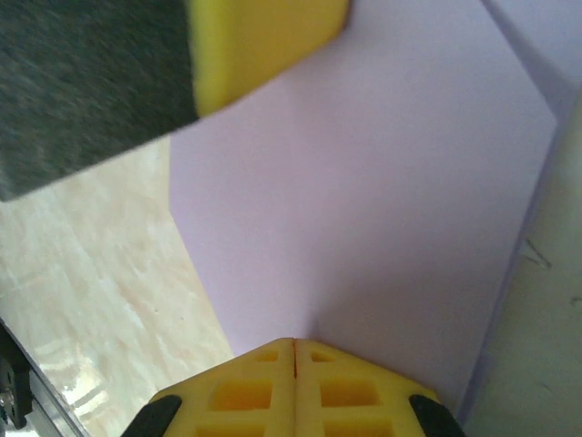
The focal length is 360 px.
Q1. From this vantage point, how far off is pixel (386, 312)? A rough figure will do.
A1. around 3 in

Q2. I want to know how far pixel (168, 184) is from pixel (386, 312). A rough figure will do.
A2. around 3 in

Q3. Camera-to-pixel (315, 71) range? A rough figure will do.
A3. around 3 in

Q4. Is pixel (25, 215) nearer the camera than pixel (212, 195), or is it the reverse?
A4. pixel (212, 195)

Q5. checking depth order, pixel (168, 184) or pixel (538, 282) nearer the camera?
A5. pixel (538, 282)

Q6. Estimate depth: pixel (168, 287). A rough figure will do.
A6. around 5 in

